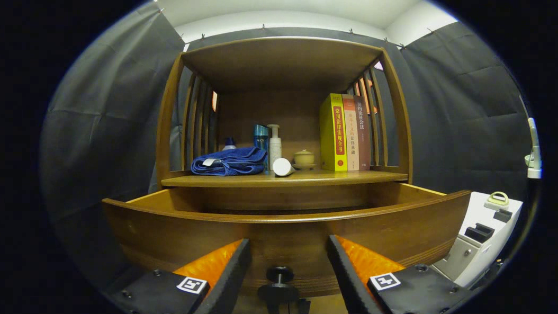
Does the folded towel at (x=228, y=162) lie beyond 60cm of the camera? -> Nope
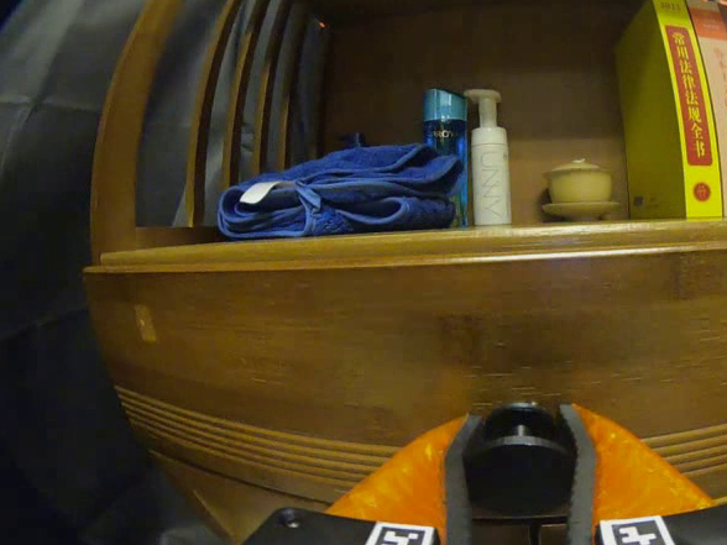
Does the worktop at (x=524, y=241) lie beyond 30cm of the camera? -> Nope
